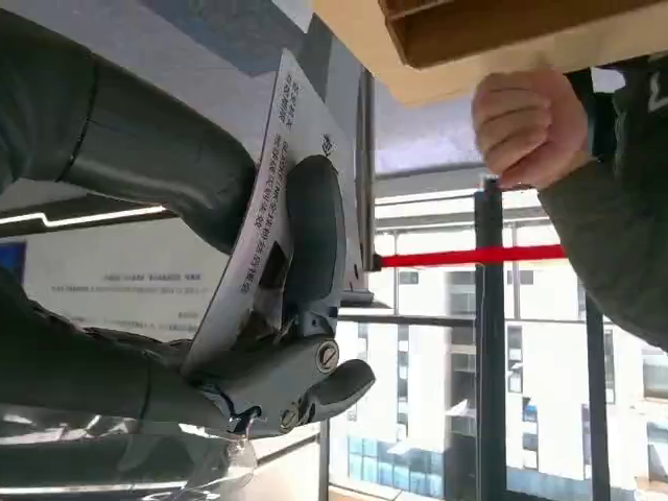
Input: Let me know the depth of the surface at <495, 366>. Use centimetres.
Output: About 320.9 cm.
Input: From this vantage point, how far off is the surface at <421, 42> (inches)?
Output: It's about 10.4 in away.
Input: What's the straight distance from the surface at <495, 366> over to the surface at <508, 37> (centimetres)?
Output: Somewhere around 326.7 cm.
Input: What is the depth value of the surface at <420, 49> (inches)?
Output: About 10.4 in from the camera.
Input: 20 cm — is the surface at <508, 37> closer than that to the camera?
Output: No.
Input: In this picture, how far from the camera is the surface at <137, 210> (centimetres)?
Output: The depth is 383.7 cm.
